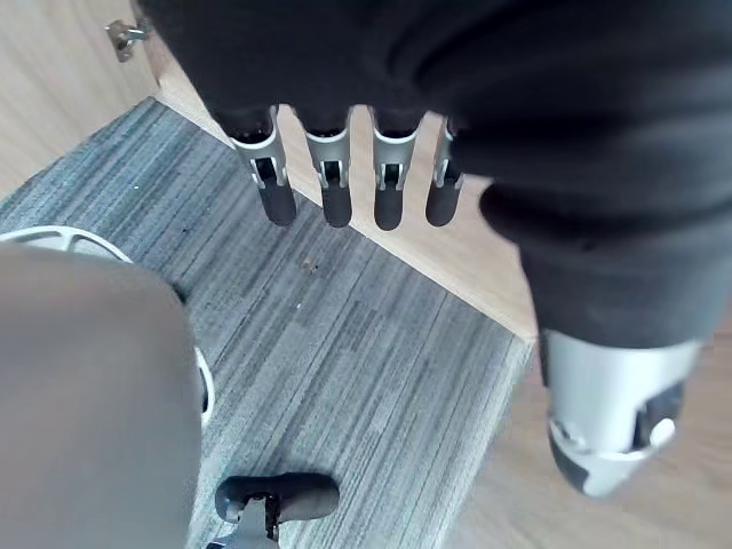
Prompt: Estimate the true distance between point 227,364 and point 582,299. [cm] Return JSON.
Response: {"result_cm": 59.4}

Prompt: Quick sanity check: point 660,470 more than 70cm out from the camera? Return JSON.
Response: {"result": false}

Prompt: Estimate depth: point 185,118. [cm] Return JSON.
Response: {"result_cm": 59.6}

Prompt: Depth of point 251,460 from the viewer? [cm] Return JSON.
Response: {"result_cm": 55.3}

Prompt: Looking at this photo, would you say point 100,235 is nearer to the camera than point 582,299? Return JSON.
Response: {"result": false}

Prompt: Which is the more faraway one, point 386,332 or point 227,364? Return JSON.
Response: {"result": "point 386,332"}

